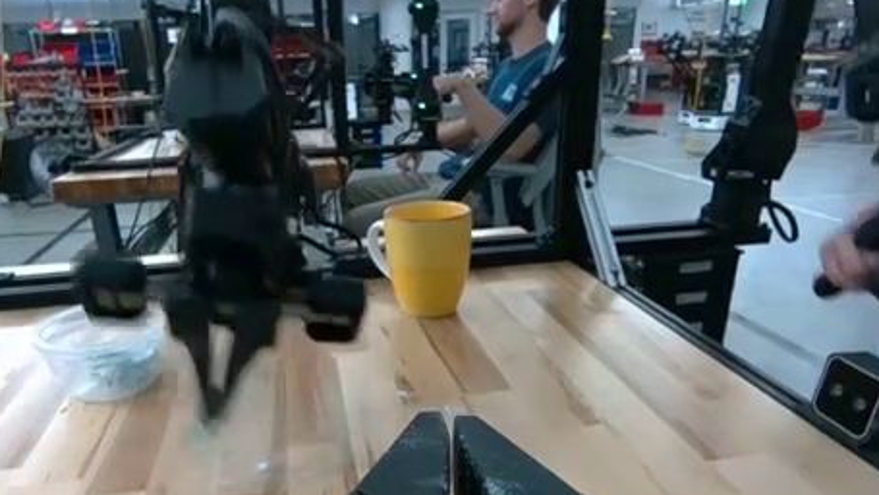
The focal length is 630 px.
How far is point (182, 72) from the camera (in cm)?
38.8
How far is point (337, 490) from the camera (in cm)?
38.5
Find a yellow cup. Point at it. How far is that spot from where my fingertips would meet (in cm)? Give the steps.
Where the fingertips would meet: pixel (457, 450), depth ≈ 11.0 cm
Yellow cup: pixel (422, 260), depth ≈ 60.3 cm
Ahead = object depth - fingertip depth = 60.3 - 11.0 = 49.3 cm
Right of the fingertips ≈ 1.2 cm
Down from the fingertips ≈ -9.7 cm
Total distance = √(ahead² + right² + down²) = √(49.3² + 1.2² + (-9.7)²) = 50.3 cm
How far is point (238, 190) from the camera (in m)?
0.379
